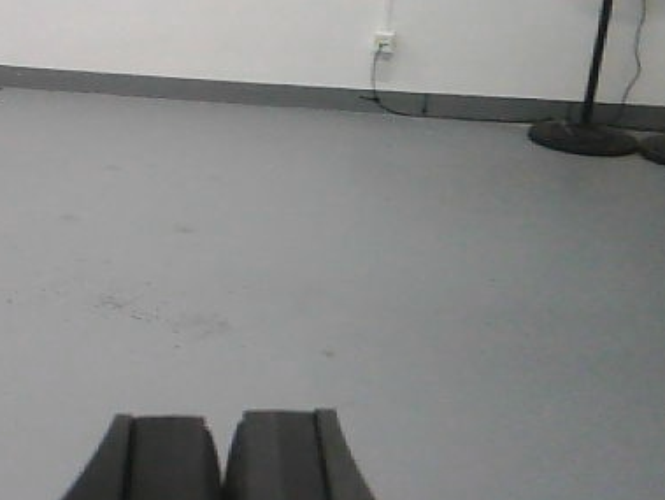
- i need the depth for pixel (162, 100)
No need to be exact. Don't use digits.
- Three hundred sixty-five centimetres.
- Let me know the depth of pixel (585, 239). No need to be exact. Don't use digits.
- Two hundred sixty-one centimetres.
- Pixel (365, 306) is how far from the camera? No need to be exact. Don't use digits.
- Two hundred eleven centimetres.
